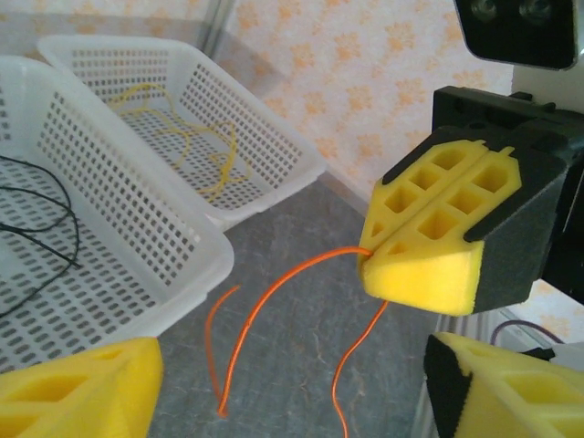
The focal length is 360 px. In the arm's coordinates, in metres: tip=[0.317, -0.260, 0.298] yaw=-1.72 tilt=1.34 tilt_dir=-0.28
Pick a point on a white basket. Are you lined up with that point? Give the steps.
White basket: at (152, 255)
Where the gripper would land, going straight down: below the picture
Error right in the picture ≈ -0.044 m
Error up in the picture ≈ 0.221 m
Picture right, in the arm's axes = (cos(yaw), sin(yaw)) = (cos(-1.72), sin(-1.72)) = (-0.149, -0.989)
Picture up, in the arm's axes = (-sin(yaw), cos(yaw)) = (0.989, -0.149)
Move = error right × picture right + error up × picture up = -0.044 × (-0.149, -0.989) + 0.221 × (0.989, -0.149) = (0.225, 0.011) m
Goal = tip + move = (0.317, -0.260) + (0.225, 0.011) = (0.542, -0.249) m
Length of the move = √(0.225² + 0.011²) = 0.225 m
Lined up (within 0.02 m)? 0.225 ≥ 0.02, so no
